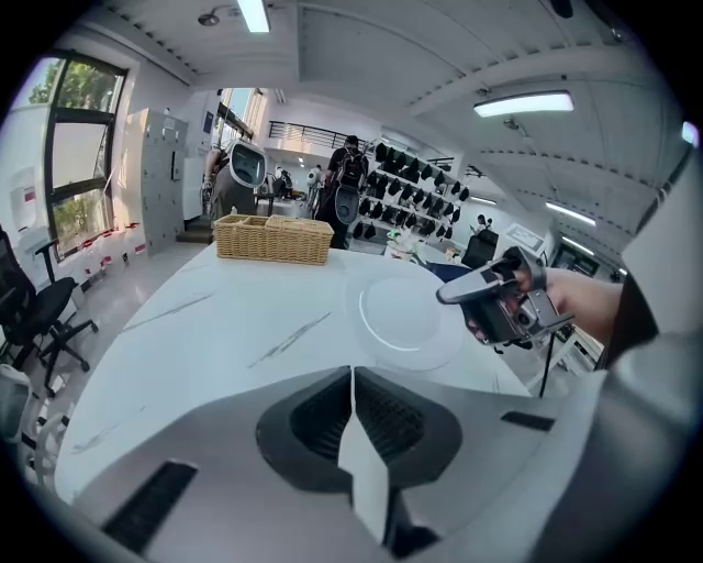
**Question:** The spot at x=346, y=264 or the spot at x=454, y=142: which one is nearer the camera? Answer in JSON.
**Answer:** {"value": "spot at x=346, y=264"}

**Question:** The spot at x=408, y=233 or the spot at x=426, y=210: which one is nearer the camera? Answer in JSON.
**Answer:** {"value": "spot at x=408, y=233"}

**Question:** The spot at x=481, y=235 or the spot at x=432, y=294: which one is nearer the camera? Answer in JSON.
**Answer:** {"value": "spot at x=432, y=294"}

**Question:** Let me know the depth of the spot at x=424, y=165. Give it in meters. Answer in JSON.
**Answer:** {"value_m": 2.17}

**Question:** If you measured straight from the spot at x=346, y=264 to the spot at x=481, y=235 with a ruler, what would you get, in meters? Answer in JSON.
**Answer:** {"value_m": 2.28}

